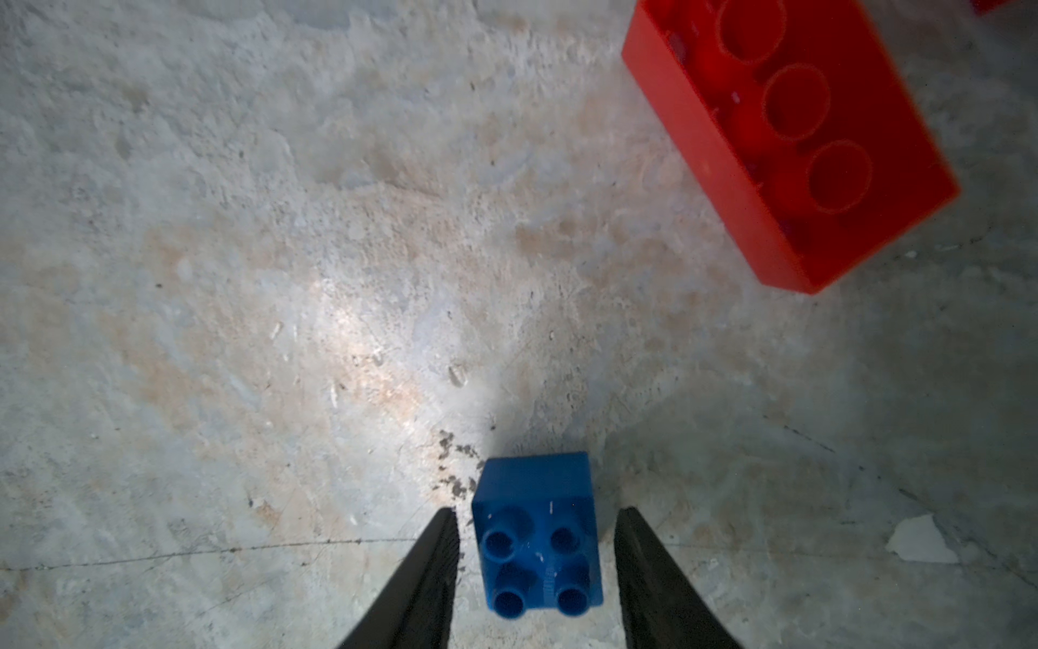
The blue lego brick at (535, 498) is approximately 2.8 cm in width.
